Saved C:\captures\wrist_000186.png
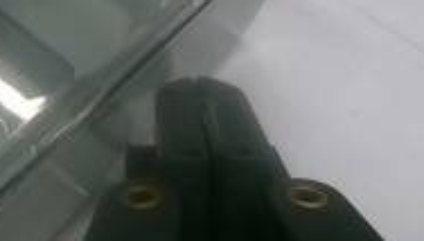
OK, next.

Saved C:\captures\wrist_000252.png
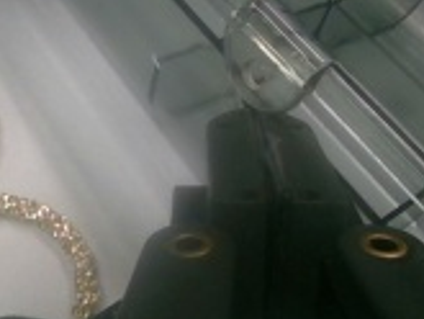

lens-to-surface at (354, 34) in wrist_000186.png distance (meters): 0.16
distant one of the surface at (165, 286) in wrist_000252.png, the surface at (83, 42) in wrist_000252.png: surface at (83, 42) in wrist_000252.png
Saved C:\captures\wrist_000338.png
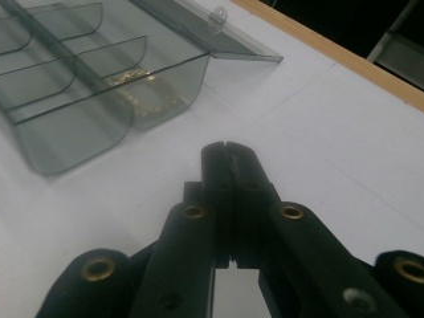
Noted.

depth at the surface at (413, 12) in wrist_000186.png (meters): 0.17
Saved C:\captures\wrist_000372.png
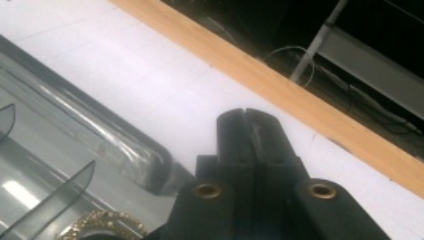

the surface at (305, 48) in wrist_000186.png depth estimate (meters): 0.15
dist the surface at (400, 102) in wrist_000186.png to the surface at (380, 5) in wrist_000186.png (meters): 0.04
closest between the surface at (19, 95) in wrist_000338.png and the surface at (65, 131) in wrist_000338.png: surface at (65, 131) in wrist_000338.png
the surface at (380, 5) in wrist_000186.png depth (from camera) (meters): 0.16
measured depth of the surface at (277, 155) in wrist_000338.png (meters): 0.20
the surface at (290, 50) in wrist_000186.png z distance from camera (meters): 0.15
